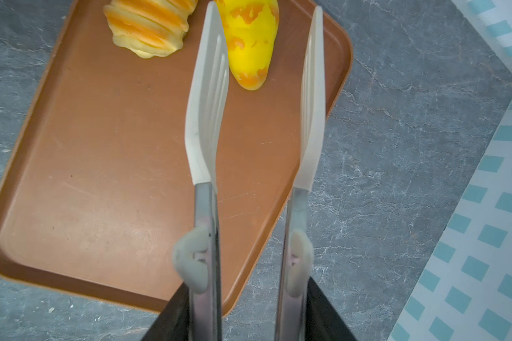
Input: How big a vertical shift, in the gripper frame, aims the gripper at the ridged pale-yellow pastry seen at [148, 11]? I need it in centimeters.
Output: up 11.5 cm
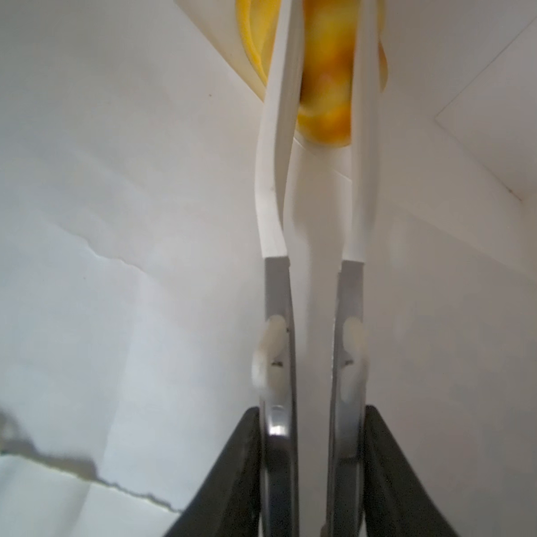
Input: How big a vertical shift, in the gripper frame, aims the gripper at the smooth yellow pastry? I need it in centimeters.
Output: up 8.9 cm
